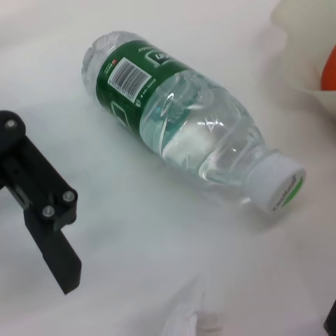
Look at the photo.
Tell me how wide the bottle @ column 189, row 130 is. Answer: My estimate is 5.8 centimeters.
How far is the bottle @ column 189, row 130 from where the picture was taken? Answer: About 25.5 centimeters from the camera.
